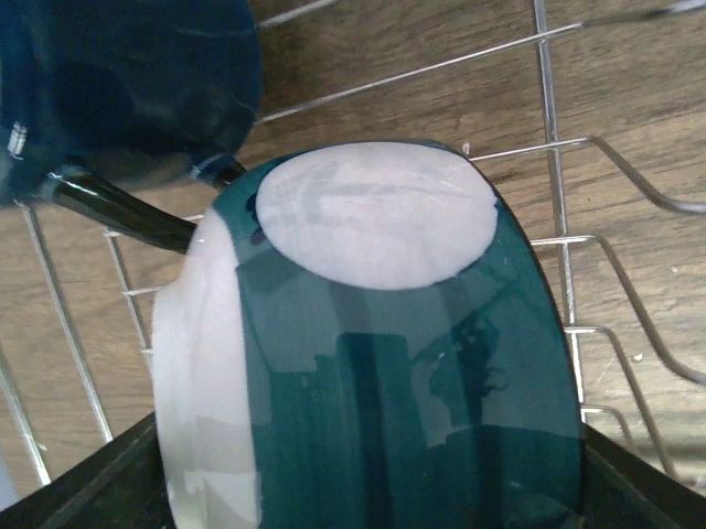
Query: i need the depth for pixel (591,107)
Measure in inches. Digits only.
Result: 5.8
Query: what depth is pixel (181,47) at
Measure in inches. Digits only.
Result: 4.7
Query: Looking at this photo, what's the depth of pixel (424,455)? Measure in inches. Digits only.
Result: 2.5
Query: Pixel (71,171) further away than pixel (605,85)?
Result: No
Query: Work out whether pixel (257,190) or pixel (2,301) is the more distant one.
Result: pixel (2,301)
